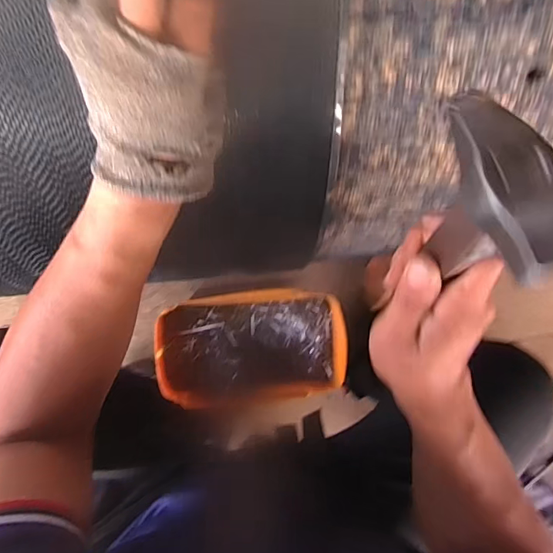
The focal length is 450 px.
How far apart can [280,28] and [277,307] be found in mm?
312

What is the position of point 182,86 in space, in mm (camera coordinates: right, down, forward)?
(-51, -101, 241)

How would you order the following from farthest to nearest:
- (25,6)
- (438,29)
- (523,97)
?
(523,97) > (438,29) > (25,6)

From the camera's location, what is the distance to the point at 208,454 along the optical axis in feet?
1.875

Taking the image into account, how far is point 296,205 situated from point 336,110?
0.306 ft

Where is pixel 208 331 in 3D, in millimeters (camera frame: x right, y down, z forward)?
(-81, 66, 530)

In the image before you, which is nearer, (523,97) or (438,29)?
(438,29)

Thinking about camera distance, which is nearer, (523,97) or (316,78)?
(316,78)

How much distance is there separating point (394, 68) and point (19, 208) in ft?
1.007

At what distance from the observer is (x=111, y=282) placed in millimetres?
310

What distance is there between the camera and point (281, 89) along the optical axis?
1.067 feet

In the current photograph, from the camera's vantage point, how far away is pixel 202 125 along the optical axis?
268 millimetres

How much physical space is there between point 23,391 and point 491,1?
16.30 inches

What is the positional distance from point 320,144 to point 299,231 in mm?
98

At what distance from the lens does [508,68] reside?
1.114 ft

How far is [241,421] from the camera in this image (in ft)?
1.903

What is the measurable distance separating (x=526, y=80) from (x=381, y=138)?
0.109 metres

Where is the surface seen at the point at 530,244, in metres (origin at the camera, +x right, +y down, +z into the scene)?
(0.093, -0.012, 0.171)

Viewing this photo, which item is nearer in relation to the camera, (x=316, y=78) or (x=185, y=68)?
(x=185, y=68)

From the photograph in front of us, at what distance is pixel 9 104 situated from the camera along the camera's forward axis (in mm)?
301

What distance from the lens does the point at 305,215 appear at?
412 millimetres

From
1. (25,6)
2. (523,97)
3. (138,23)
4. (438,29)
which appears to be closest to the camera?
(138,23)

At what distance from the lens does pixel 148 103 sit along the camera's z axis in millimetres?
245
